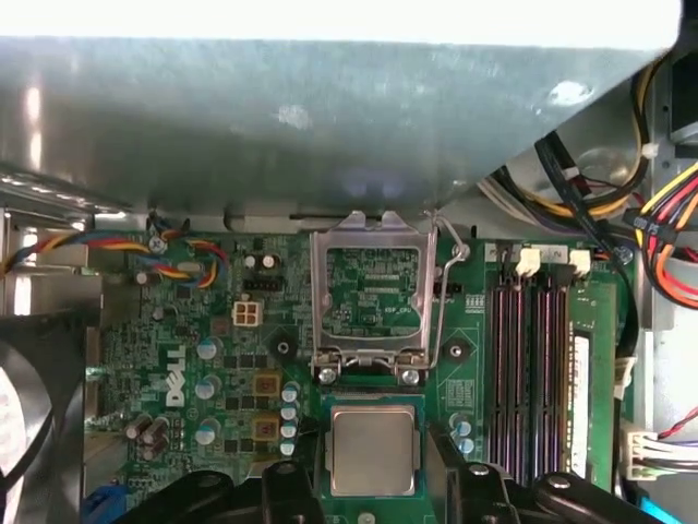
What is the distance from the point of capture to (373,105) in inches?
2.70

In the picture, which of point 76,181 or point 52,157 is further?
point 76,181

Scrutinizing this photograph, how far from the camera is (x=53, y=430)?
0.433 ft

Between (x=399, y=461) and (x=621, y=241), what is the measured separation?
0.429 ft

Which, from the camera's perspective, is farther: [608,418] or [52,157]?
[608,418]

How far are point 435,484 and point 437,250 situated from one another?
3.77 inches

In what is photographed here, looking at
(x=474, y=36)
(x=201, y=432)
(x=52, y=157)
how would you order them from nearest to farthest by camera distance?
(x=474, y=36) < (x=52, y=157) < (x=201, y=432)

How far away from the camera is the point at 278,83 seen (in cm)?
6.1

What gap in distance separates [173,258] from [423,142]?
5.39 inches

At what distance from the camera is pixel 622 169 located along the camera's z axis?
0.204 metres

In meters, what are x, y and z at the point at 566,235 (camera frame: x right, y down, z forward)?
(0.099, -0.015, 0.195)

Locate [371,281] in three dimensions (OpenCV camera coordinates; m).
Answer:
(0.010, 0.006, 0.190)

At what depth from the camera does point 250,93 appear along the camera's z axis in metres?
0.065

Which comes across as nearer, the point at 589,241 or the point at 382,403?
the point at 382,403

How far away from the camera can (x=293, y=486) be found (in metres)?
0.099

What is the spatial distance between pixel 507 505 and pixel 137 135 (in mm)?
111

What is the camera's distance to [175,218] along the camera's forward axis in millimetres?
197

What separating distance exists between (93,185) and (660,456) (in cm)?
22.1

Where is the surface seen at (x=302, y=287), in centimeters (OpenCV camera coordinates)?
(-2.1, 0.9, 19.0)

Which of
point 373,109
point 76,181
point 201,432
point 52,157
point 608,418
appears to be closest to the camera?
point 373,109

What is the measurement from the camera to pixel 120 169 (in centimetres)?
11.6

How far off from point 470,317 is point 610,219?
0.078 meters

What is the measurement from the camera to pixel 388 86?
0.203 ft
